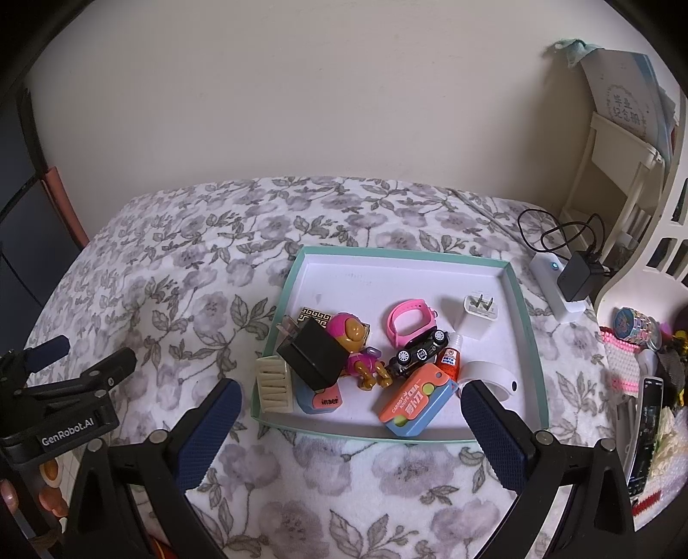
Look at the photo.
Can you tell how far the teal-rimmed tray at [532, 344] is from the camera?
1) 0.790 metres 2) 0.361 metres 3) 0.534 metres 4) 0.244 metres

4

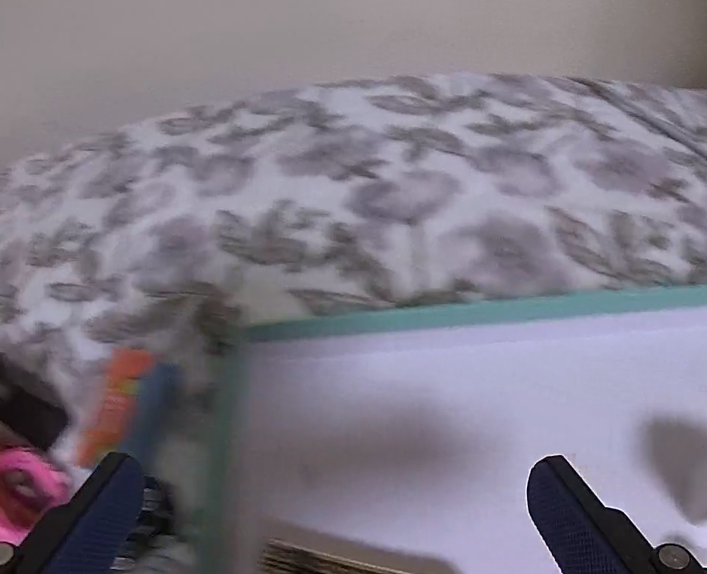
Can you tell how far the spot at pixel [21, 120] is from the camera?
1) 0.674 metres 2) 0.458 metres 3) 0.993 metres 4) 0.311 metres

2

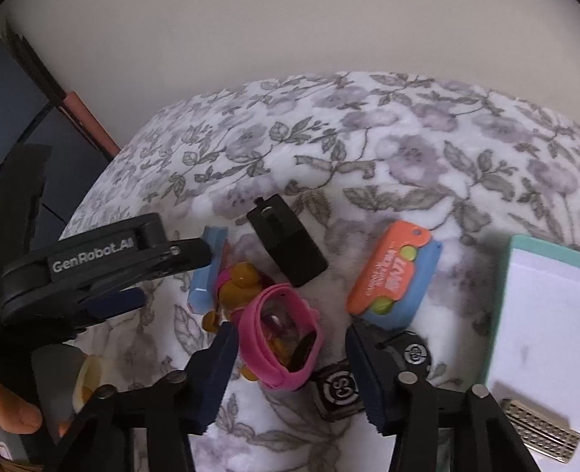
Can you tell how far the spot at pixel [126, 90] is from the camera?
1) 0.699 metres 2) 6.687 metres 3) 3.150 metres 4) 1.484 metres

1

